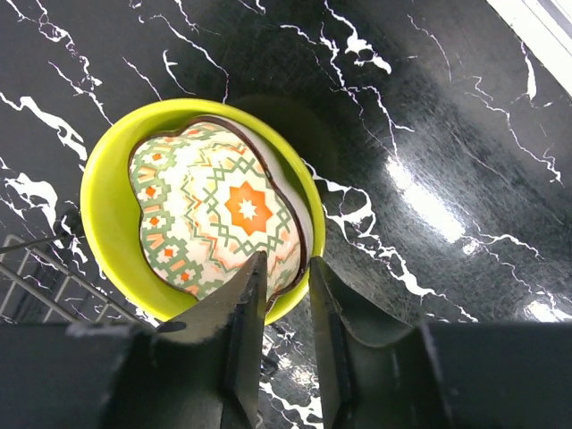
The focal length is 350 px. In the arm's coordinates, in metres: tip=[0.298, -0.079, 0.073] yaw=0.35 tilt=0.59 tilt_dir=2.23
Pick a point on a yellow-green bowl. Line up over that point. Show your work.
Yellow-green bowl: at (110, 207)
Where the gripper would land: (288, 257)
Gap right in the image ≈ -0.089 m
Gap up in the image ≈ 0.018 m
Image right, in the arm's axes = (cos(yaw), sin(yaw)) = (cos(0.35), sin(0.35)) = (0.939, 0.343)
Image up, in the arm's axes = (-sin(yaw), cos(yaw)) = (-0.343, 0.939)
Move = gap right × image right + gap up × image up = -0.089 × (0.939, 0.343) + 0.018 × (-0.343, 0.939) = (-0.090, -0.014) m
New position = tip + move = (0.298, -0.079) + (-0.090, -0.014) = (0.208, -0.093) m
Distance to move = √((-0.090)² + (-0.014)²) = 0.091 m
Lined up to begin with (within 0.02 m)? 0.091 ≥ 0.02, so no
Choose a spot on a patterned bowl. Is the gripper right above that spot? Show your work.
Patterned bowl: at (215, 196)
Where the gripper would land: (288, 257)
Gap right in the image ≈ -0.042 m
Gap up in the image ≈ 0.021 m
Image right, in the arm's axes = (cos(yaw), sin(yaw)) = (cos(0.35), sin(0.35)) = (0.939, 0.343)
Image up, in the arm's axes = (-sin(yaw), cos(yaw)) = (-0.343, 0.939)
Move = gap right × image right + gap up × image up = -0.042 × (0.939, 0.343) + 0.021 × (-0.343, 0.939) = (-0.047, 0.005) m
New position = tip + move = (0.298, -0.079) + (-0.047, 0.005) = (0.251, -0.074) m
Distance to move = √((-0.047)² + 0.005²) = 0.047 m
Lined up (within 0.02 m)? 0.047 ≥ 0.02, so no
